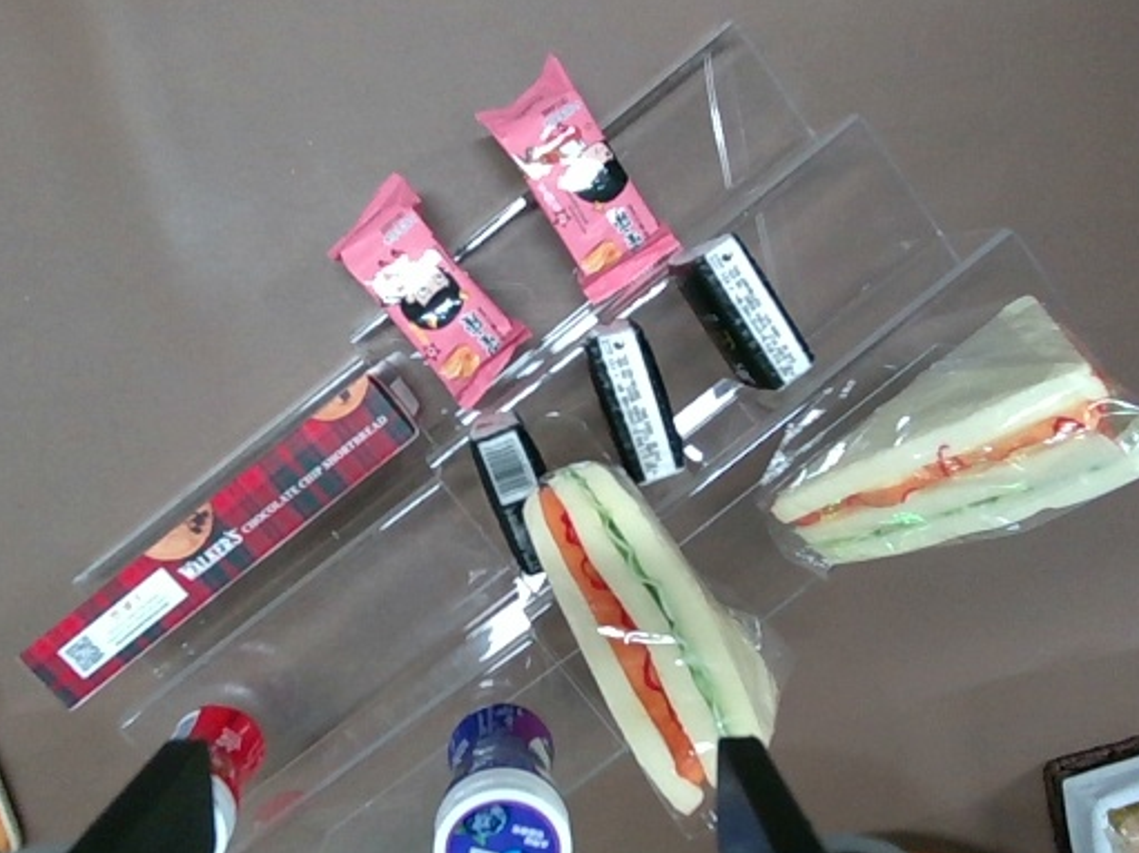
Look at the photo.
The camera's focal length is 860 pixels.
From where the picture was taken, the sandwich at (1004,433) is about 32 centimetres away.
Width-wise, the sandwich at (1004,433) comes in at 7 centimetres.
